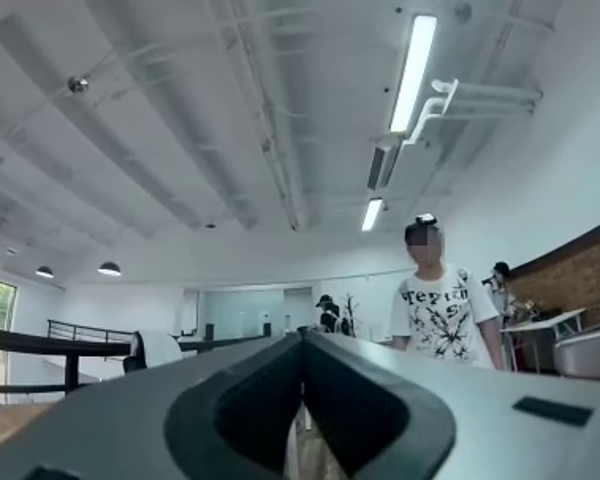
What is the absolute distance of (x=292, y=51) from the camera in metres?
1.84

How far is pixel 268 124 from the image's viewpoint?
8.357 feet

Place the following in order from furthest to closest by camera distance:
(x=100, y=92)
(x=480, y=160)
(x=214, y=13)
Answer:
(x=480, y=160)
(x=100, y=92)
(x=214, y=13)

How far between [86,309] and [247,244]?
4.92 meters

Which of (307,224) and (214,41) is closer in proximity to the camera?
(214,41)

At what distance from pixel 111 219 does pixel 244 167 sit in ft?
11.52

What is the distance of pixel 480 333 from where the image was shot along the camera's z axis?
963 millimetres

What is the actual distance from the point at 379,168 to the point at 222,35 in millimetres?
2148

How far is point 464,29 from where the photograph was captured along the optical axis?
1.49m

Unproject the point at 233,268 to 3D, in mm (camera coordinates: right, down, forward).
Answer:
(-1545, 680, 5452)

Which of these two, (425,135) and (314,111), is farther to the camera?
(314,111)

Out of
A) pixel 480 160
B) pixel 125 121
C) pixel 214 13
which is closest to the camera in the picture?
pixel 214 13

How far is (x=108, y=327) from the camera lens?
4980mm

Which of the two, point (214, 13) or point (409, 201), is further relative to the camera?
point (409, 201)

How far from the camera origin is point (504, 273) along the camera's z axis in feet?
8.57

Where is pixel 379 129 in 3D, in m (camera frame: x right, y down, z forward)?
(1.046, -1.436, 2.830)

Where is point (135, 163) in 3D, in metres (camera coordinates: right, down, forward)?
(-2.862, -1.271, 3.499)

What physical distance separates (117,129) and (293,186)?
289.8 cm

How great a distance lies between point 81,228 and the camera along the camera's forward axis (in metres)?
4.50

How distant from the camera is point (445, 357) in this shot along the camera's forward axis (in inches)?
37.43

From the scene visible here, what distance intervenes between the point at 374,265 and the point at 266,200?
2713 millimetres

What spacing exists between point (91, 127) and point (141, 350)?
3.38 metres

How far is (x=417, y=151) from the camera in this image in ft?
7.97
